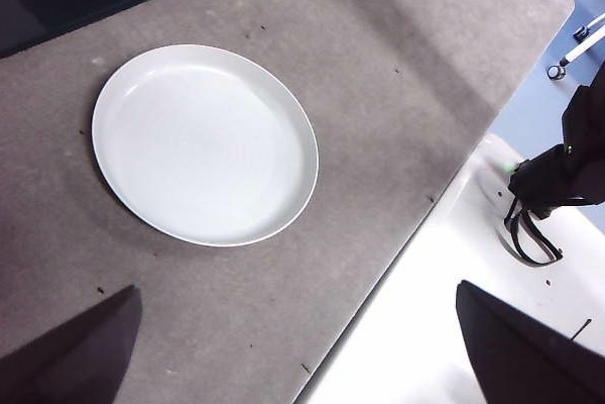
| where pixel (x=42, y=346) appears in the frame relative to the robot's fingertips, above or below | below |
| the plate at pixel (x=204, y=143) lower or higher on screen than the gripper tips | higher |
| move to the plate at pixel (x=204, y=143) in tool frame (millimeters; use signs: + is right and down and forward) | (-83, 32, 273) |
